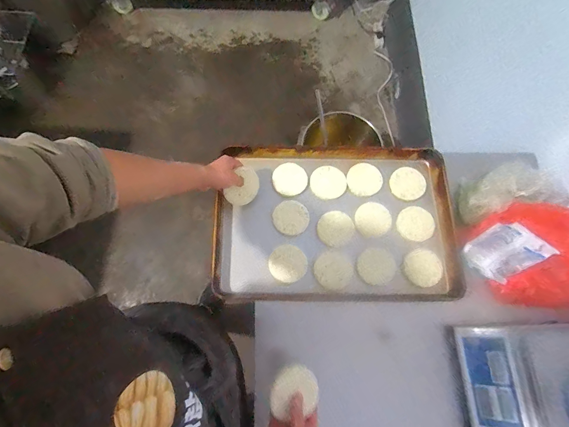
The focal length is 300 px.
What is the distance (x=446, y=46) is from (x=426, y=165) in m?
1.24

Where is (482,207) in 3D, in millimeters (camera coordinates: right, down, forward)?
(487, -13, 771)

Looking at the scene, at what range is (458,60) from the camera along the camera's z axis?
1683 millimetres

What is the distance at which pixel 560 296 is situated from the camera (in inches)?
28.18

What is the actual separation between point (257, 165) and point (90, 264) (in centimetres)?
125.6

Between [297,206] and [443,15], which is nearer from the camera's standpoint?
[297,206]

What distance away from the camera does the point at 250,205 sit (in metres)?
0.79

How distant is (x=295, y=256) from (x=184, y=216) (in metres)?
1.03

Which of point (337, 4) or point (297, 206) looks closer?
point (297, 206)

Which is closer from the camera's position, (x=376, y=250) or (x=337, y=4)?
(x=376, y=250)

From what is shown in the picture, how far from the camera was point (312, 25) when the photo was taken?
2074 mm

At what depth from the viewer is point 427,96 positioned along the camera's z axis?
181.3 cm

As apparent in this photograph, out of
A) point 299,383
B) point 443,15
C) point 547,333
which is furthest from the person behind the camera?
point 443,15

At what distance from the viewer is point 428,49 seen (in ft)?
5.80

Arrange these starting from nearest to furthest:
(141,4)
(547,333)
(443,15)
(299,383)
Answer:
(299,383) < (547,333) < (443,15) < (141,4)

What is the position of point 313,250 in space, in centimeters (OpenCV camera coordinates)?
(7.4, 9.7, 76.2)

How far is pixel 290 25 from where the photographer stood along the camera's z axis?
2064 millimetres

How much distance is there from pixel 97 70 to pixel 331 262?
6.977 feet

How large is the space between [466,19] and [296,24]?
39.36 inches

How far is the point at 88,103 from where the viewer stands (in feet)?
6.46

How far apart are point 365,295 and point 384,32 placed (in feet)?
6.60

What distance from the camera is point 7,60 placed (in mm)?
1434

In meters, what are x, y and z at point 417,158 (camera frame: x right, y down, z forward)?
(0.373, -0.152, 0.869)
